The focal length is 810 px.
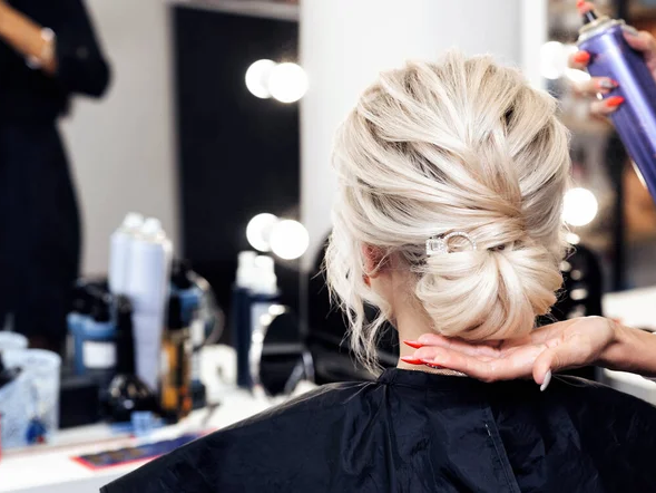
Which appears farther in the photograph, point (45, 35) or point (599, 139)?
point (599, 139)

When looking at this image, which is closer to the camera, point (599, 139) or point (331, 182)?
point (331, 182)

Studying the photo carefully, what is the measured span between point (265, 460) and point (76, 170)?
4.03 ft

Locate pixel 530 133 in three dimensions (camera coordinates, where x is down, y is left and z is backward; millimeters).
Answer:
(-126, -225, -899)

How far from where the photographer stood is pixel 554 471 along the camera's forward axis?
94 cm

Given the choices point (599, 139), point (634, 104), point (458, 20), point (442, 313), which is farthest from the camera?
point (599, 139)

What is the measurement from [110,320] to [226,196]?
2.36ft

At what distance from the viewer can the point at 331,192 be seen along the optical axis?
1932mm

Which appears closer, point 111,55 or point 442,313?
point 442,313

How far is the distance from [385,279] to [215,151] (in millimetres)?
1262

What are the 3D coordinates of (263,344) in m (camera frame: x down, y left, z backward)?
(0.20, 0.13, -1.69)

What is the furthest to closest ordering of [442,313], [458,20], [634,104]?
[458,20], [634,104], [442,313]

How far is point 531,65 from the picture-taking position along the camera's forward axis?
1930 millimetres

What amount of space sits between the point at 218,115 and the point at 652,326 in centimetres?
128

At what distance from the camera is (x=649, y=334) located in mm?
1144

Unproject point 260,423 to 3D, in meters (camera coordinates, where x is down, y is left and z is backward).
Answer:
(0.21, 0.08, -0.97)

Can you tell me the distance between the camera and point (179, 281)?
5.52 feet

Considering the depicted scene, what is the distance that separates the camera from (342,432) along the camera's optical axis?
0.96 meters

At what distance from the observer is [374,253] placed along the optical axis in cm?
98

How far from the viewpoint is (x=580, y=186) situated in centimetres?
233

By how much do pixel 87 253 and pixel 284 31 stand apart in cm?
78

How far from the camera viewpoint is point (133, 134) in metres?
2.02

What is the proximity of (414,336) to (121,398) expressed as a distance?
73 centimetres
